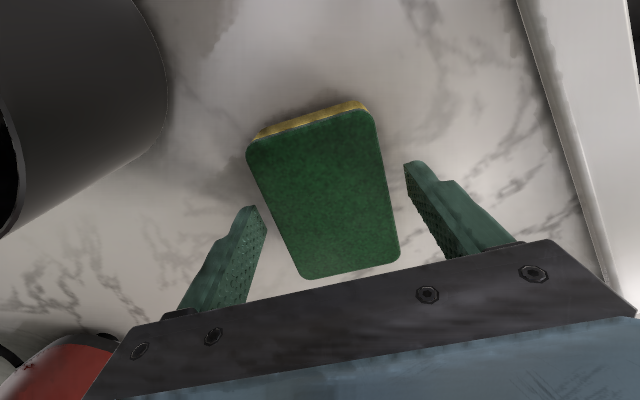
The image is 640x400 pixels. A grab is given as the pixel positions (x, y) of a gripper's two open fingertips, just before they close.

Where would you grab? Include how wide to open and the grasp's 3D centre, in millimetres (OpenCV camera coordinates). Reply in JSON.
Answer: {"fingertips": [[264, 207], [399, 171]], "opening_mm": 88, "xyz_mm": [6, -6, 164]}

